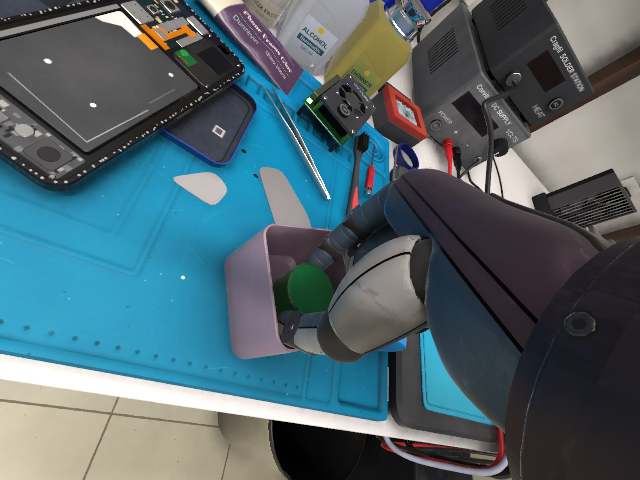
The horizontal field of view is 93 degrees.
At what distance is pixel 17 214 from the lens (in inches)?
4.97

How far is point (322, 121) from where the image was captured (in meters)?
0.260

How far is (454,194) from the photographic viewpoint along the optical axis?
8.3 centimetres

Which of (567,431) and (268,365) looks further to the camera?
(268,365)

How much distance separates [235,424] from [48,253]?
731mm

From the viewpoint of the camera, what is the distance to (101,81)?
15.5 cm

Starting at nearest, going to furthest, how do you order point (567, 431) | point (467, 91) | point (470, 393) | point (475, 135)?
point (567, 431) < point (470, 393) < point (467, 91) < point (475, 135)

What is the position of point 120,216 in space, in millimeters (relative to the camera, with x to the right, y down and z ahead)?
(-99, -12, 150)

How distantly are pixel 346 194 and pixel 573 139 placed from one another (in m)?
0.828

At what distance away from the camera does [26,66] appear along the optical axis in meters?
0.136

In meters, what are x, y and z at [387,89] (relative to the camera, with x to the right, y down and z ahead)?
(0.078, -0.173, 0.349)

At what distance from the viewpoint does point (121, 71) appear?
0.537 ft

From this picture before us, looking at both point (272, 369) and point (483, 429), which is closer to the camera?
point (272, 369)

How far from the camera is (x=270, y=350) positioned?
135mm

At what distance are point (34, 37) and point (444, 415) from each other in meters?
0.342

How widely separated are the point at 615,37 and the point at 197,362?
882 millimetres

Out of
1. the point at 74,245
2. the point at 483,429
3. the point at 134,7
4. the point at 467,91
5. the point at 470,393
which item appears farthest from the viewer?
the point at 467,91

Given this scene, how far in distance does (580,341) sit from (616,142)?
3.460 ft

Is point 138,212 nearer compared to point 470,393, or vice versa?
point 470,393

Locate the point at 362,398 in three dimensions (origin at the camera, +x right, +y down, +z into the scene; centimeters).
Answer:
(2.9, 10.8, 20.6)

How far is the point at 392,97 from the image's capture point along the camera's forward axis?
34.6 centimetres

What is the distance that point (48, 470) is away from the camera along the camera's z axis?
603mm

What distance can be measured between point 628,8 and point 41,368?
35.86 inches
